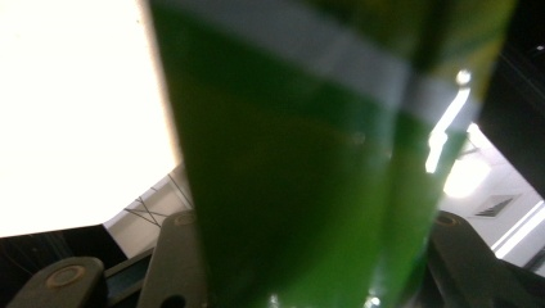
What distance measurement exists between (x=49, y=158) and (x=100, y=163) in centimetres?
5.7

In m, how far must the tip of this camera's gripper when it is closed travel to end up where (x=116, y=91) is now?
0.20

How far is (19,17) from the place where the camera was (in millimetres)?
153

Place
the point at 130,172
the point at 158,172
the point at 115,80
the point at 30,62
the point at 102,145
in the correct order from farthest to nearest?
the point at 158,172 > the point at 130,172 > the point at 102,145 > the point at 115,80 > the point at 30,62

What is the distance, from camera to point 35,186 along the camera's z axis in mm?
257

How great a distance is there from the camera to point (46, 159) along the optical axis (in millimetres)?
243

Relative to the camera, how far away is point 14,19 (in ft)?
0.50

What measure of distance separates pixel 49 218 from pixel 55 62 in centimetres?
21.4

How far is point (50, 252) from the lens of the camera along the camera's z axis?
0.74 metres

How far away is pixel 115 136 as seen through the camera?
0.28m

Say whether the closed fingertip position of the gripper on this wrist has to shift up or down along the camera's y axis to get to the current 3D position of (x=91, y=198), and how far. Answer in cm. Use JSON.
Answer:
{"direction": "down", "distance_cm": 4.8}

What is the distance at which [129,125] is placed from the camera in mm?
283

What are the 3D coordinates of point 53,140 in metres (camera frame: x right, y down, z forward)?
(-0.183, -0.011, 0.232)

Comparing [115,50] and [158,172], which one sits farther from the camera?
[158,172]

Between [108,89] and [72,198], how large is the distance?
15.8cm

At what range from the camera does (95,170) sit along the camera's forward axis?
0.30 meters

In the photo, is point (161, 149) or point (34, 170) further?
point (161, 149)

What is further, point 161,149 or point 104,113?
point 161,149

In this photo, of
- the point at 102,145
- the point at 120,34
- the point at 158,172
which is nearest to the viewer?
the point at 120,34

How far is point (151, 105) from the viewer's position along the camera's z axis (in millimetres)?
282

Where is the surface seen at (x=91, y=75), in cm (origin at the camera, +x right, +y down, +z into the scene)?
(-13.6, -6.0, 21.0)

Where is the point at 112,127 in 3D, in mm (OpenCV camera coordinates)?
(-155, -25, 270)

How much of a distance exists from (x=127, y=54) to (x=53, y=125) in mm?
82

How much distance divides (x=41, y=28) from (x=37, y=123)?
8.0cm

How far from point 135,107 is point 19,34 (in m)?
0.11

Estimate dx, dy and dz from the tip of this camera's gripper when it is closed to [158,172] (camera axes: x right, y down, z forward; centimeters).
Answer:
(-17.4, 2.1, 29.4)
